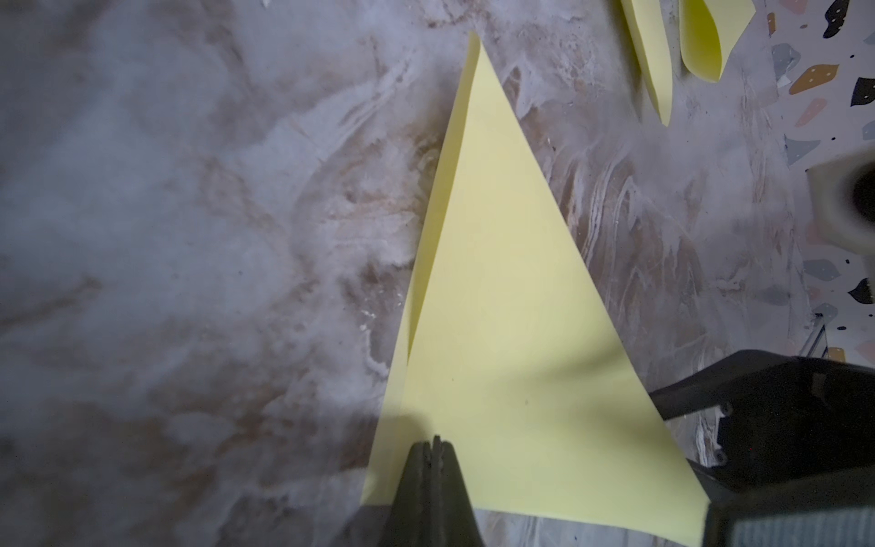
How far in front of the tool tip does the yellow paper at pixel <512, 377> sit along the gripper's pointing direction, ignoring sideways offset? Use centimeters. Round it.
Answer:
2 cm.
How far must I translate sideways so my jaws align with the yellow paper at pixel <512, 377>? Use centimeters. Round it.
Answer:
3 cm to the right.
